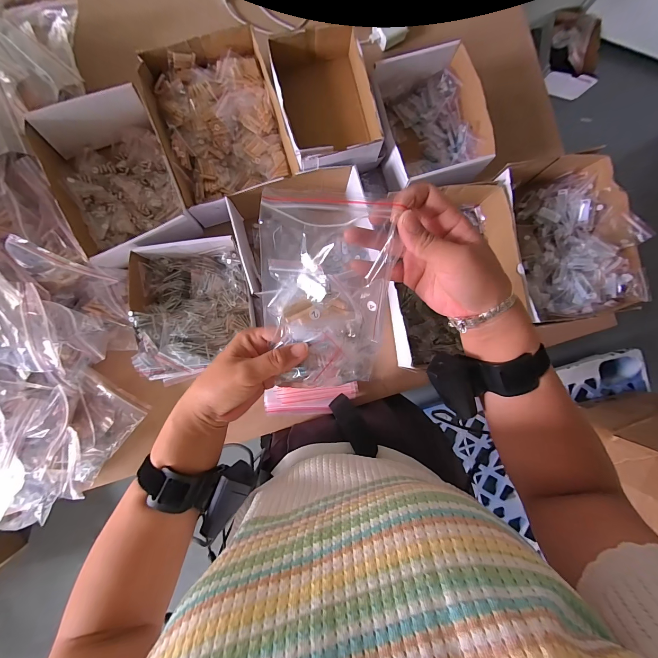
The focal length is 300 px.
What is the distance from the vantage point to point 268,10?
1.939 ft

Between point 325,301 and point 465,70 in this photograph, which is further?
point 465,70

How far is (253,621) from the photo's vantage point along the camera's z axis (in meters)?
0.163

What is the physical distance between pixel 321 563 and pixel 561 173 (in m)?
0.731

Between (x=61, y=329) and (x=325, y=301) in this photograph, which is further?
(x=61, y=329)

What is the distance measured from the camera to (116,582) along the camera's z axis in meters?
0.253

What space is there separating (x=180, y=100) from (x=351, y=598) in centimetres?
72.1

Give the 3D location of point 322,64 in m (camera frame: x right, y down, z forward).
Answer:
(-0.011, -0.476, 0.533)

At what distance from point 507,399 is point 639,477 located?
0.929 meters

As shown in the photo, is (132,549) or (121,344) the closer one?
(132,549)

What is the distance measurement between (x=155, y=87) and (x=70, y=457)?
64.8 centimetres

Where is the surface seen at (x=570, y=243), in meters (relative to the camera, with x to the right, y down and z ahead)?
(0.472, -0.166, 0.579)

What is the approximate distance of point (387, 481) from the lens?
24.2 cm

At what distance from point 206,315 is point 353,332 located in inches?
12.75

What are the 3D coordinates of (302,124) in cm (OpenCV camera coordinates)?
(-4.9, -37.8, 54.8)

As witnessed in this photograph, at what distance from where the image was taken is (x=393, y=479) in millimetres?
244

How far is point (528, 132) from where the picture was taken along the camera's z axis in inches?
23.79

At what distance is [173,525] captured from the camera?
27.9 centimetres

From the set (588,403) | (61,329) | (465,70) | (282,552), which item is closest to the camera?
(282,552)

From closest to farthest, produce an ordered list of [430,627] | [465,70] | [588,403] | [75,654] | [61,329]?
[430,627] < [75,654] < [61,329] < [465,70] < [588,403]

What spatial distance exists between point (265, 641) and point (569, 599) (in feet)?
0.525

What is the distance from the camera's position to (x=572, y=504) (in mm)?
259

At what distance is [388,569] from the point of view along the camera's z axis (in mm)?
170
